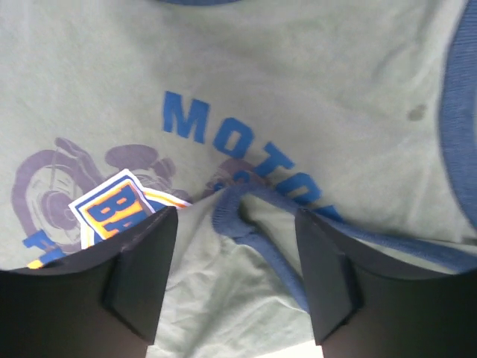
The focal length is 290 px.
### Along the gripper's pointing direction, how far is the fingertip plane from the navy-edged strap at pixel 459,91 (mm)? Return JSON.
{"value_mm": 40}

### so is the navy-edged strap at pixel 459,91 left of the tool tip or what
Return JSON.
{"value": false}

